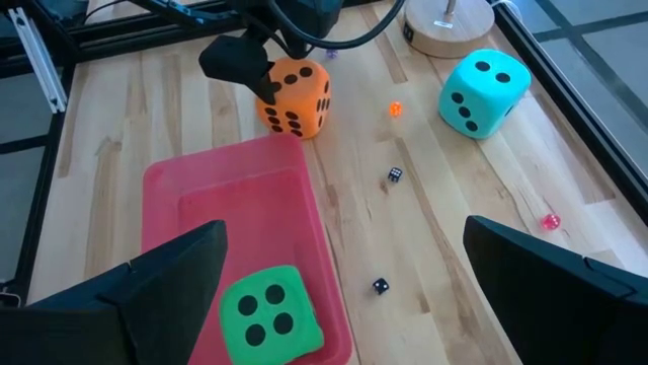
Relative to the gripper, how far over to the left or right is the teal die at (489, 80)?
Answer: About 19.0 cm to the right, I think.
Measure the sideways offset of the orange die at (296, 116) from the jaws.
Answer: Probably 4.3 cm to the left.
Compute the distance between the fingertips and the pink bin at (239, 184).
Answer: The gap is 35.2 cm.
Before grasping the green die at (273, 334), does the gripper need to go left? Return a boolean.
Answer: true
What distance along the pointing axis separates the jaws from the orange die at (296, 116)?
Answer: About 31.6 cm, forward only.
Please tell me the depth of the green die at (273, 334) as seen from the camera.
Answer: 27.7 cm or so.
